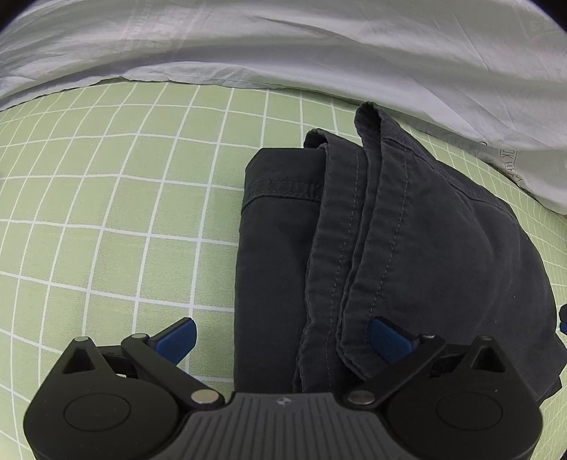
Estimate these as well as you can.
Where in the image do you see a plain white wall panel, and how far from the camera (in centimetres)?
This photo doesn't show any plain white wall panel.
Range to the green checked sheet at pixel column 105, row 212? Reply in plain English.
The green checked sheet at pixel column 105, row 212 is at a depth of 16 centimetres.
